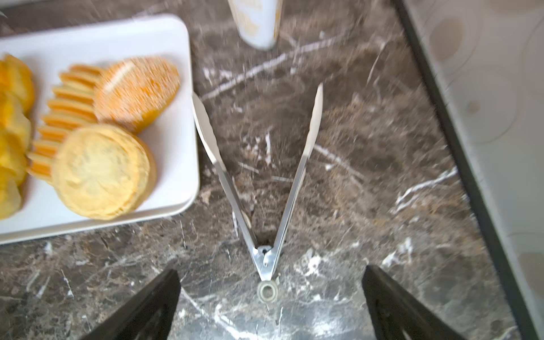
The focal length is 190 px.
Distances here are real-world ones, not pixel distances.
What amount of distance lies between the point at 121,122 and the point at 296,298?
278mm

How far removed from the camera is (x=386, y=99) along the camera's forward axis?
0.263 m

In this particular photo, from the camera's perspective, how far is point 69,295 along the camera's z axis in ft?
0.729

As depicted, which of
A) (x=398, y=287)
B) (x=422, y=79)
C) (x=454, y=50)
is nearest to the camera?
(x=398, y=287)

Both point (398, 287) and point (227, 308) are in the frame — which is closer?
point (398, 287)

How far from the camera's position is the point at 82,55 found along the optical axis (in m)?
0.280

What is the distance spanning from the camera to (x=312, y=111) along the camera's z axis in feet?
0.858

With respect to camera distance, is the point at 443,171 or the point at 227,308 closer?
the point at 227,308

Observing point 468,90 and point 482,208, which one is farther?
point 468,90

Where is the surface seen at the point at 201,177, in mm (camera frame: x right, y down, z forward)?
(-92, 11, 247)

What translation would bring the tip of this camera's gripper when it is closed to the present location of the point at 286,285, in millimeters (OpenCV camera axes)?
(18, 77, 127)

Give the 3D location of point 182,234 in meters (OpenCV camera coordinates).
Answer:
(-0.111, 0.076, 0.234)

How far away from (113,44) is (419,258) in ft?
1.626

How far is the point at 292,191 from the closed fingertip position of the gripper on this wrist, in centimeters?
14.0

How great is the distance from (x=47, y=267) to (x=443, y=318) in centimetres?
46.6

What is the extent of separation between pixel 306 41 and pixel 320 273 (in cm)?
29.9

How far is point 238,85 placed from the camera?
27.1cm

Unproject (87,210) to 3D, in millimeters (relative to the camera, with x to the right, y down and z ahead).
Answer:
(-191, 40, 197)

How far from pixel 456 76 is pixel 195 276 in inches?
18.09

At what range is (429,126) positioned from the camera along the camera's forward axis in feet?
0.835

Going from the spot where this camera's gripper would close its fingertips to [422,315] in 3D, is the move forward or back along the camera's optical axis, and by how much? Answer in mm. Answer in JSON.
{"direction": "back", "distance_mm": 31}

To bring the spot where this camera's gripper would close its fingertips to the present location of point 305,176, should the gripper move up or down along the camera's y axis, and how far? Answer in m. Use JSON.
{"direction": "up", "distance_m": 0.041}

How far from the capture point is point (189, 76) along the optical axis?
0.852ft

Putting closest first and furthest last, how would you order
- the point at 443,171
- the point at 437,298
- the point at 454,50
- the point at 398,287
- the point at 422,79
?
the point at 398,287 < the point at 437,298 < the point at 443,171 < the point at 422,79 < the point at 454,50

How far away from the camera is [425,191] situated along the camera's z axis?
23.9 cm

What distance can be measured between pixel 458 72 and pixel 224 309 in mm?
452

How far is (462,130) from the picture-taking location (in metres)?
0.297
